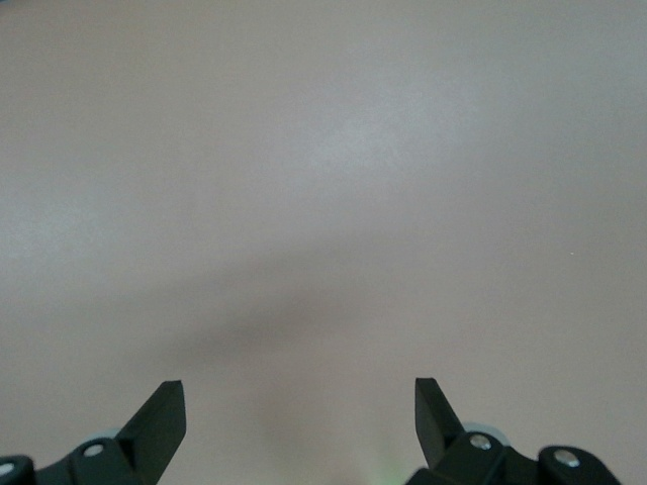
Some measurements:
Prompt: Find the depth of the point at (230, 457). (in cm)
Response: 68.5 centimetres from the camera.

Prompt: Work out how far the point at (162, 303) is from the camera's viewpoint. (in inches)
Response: That's 25.5 inches.

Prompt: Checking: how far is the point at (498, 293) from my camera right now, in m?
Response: Depth: 0.638 metres.

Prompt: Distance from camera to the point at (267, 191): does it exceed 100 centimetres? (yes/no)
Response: no

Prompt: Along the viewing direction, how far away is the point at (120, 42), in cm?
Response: Roughly 59.0 centimetres from the viewpoint.

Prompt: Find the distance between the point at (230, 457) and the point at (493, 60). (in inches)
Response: Estimated: 30.9 inches.

